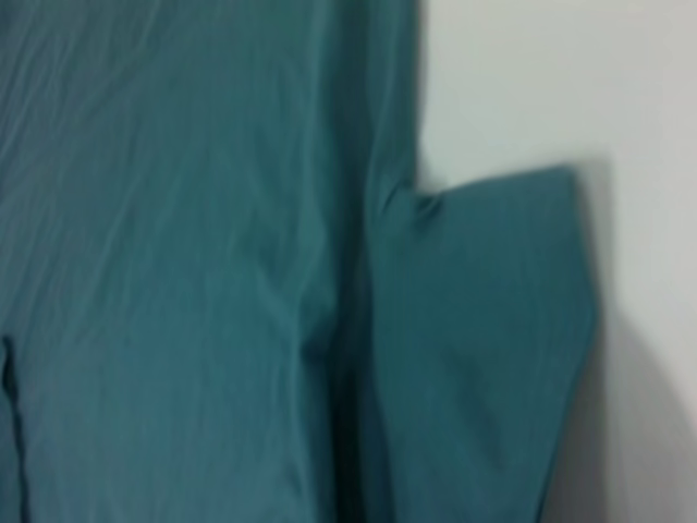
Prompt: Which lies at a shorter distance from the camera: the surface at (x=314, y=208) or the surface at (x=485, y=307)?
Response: The surface at (x=485, y=307).

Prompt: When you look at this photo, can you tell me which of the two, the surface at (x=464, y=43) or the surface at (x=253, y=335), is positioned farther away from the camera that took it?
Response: The surface at (x=253, y=335).

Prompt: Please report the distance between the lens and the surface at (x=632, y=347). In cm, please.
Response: 20.4 centimeters.

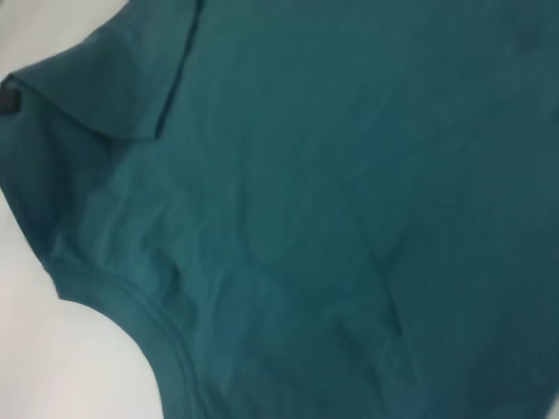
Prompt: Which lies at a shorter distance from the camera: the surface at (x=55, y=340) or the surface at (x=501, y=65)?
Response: The surface at (x=501, y=65).

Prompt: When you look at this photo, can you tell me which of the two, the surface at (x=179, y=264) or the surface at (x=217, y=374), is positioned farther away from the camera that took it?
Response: The surface at (x=179, y=264).

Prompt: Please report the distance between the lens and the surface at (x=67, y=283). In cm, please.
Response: 41.1 centimeters.

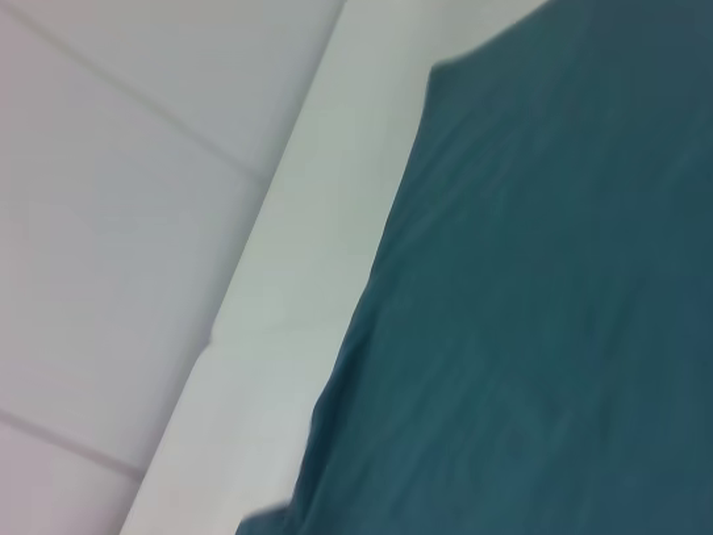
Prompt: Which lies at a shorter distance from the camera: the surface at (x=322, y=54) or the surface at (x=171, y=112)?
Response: The surface at (x=171, y=112).

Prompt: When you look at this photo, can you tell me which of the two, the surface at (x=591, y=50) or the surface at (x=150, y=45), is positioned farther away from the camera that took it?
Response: The surface at (x=150, y=45).

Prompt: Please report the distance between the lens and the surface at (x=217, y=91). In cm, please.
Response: 101.6 centimeters.

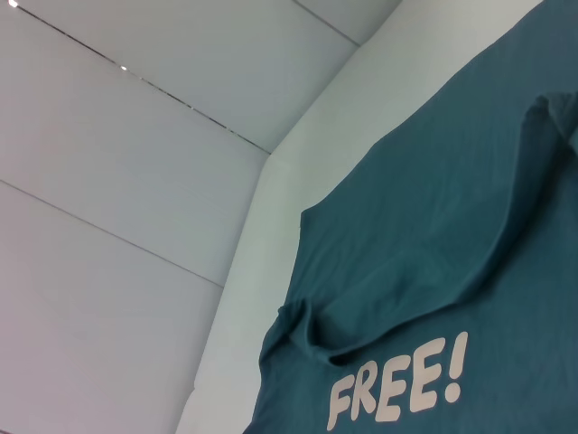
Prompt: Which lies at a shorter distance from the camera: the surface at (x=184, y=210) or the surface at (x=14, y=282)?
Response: The surface at (x=14, y=282).

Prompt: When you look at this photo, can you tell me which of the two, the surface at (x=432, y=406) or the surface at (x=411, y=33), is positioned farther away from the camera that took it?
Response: The surface at (x=411, y=33).

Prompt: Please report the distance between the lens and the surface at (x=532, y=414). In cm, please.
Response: 31.0 centimeters.

